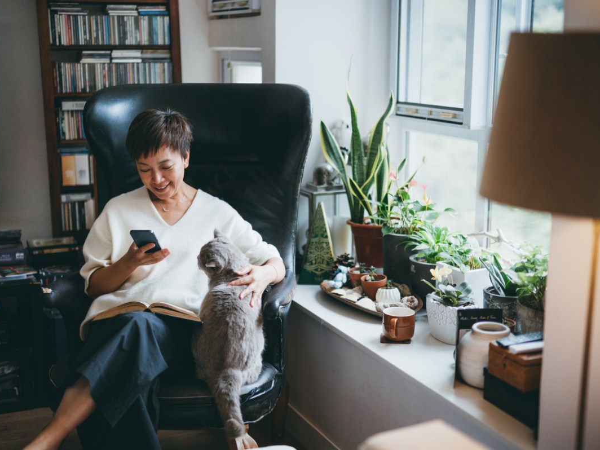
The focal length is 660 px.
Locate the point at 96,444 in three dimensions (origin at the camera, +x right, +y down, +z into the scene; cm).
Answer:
(-57, 61, 183)

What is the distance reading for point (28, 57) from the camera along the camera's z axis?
3461 millimetres

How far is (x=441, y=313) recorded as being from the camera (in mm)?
2029

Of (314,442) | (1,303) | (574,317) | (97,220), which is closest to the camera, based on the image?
(574,317)

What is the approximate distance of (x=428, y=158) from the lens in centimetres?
274

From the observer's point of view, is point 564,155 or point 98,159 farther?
point 98,159

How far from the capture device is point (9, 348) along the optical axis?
2.83 meters

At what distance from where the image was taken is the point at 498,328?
5.84ft

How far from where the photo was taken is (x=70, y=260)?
3318 millimetres

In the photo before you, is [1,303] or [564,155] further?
[1,303]

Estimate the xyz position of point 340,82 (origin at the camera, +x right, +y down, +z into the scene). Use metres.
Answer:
(0.18, -0.61, 2.83)

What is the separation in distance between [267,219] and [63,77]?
170cm

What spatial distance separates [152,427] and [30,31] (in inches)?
98.5

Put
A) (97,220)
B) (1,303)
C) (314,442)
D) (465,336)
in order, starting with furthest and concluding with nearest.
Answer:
(1,303)
(314,442)
(97,220)
(465,336)

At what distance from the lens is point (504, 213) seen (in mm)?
2354

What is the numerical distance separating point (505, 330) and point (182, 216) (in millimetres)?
1065

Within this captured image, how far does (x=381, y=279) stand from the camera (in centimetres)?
236

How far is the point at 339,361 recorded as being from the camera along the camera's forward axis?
230 cm

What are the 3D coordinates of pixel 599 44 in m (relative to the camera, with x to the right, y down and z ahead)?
(0.42, -0.25, 0.93)

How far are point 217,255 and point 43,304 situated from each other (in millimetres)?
535

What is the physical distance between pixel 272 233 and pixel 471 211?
2.53 ft

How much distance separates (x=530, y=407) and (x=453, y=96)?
1.37 m

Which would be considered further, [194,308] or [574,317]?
[194,308]
